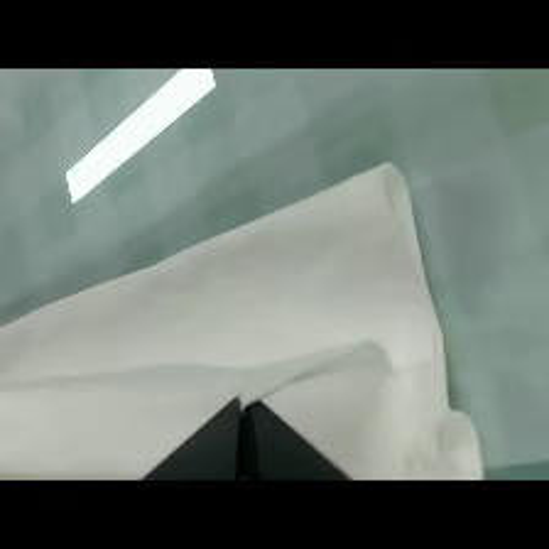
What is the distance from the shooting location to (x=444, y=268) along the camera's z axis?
22.9cm

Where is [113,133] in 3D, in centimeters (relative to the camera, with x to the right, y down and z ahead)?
(-8.1, -11.3, 36.7)

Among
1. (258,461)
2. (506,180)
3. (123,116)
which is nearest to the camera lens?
(258,461)

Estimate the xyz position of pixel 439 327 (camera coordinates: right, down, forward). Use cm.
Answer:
(8.4, 0.9, 23.5)

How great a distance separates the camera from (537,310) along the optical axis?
8.13 inches

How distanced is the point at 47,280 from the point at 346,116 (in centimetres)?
26.7

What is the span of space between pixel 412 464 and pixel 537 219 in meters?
0.111

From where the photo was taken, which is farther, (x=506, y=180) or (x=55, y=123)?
(x=55, y=123)

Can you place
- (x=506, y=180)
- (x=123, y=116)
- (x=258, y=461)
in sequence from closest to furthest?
(x=258, y=461) < (x=506, y=180) < (x=123, y=116)

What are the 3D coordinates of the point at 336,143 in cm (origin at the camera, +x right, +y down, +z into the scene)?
(4.6, -7.6, 26.2)

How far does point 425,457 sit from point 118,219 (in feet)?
0.781

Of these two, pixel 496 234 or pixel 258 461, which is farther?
pixel 496 234

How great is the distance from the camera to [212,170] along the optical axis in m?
0.313

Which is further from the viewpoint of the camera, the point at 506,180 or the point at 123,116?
the point at 123,116

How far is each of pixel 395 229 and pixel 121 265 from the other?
0.191 m

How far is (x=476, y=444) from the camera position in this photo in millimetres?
225

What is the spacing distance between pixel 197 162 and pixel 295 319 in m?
0.110

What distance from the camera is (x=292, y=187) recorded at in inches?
10.99

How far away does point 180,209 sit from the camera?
1.087 feet

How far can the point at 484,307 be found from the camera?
219mm

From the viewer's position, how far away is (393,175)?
24.4cm

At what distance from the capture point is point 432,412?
0.236m
